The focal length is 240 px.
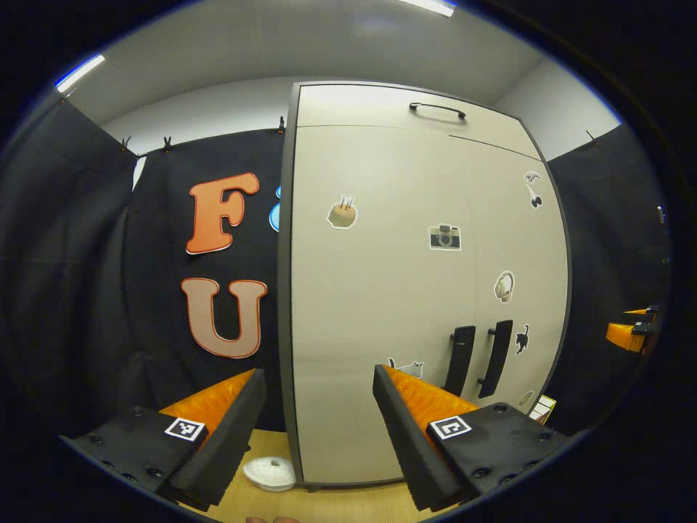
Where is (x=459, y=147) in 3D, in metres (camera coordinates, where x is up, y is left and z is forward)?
(0.232, -0.211, 0.341)

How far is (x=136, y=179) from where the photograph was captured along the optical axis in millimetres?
632

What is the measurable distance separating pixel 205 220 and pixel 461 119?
0.856 m

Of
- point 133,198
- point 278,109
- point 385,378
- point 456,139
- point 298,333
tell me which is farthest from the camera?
point 278,109

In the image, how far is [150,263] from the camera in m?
0.615

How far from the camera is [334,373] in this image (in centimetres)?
26.9

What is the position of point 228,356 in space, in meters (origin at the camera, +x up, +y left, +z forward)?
(-0.381, 0.411, 0.669)

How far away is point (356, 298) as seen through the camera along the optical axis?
0.282 metres

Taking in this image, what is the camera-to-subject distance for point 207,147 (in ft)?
2.572

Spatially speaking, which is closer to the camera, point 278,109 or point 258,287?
point 258,287

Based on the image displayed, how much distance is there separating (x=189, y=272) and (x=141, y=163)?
0.701 metres

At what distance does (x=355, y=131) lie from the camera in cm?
32.0

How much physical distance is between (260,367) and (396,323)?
630 millimetres

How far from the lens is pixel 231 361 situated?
26.38 inches

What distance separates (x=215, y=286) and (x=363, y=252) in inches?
23.85

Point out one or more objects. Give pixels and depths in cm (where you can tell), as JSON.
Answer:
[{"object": "small white dish", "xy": [268, 473]}, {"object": "beige shoe cabinet", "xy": [384, 290], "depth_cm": 28.8}]

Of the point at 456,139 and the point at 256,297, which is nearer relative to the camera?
the point at 456,139

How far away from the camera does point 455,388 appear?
246 mm
